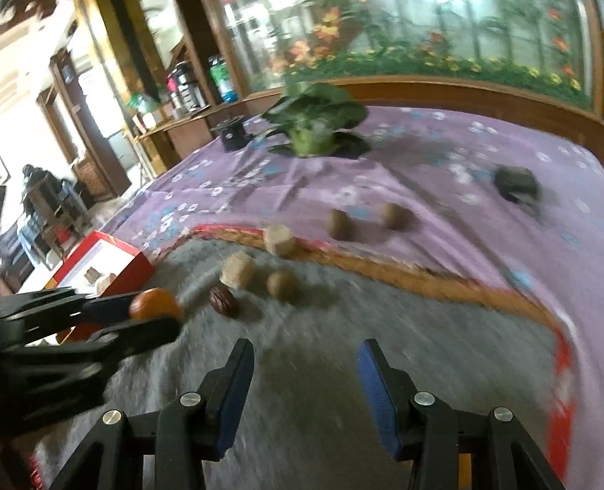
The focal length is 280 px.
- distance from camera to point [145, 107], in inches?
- about 63.9 in
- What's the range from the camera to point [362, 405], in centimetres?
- about 13.4 cm
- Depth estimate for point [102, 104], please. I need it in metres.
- about 2.844 m
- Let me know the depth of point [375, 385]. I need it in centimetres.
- about 8.6 cm
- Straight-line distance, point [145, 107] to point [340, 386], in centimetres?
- about 220.1 cm
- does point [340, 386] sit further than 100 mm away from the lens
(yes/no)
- yes
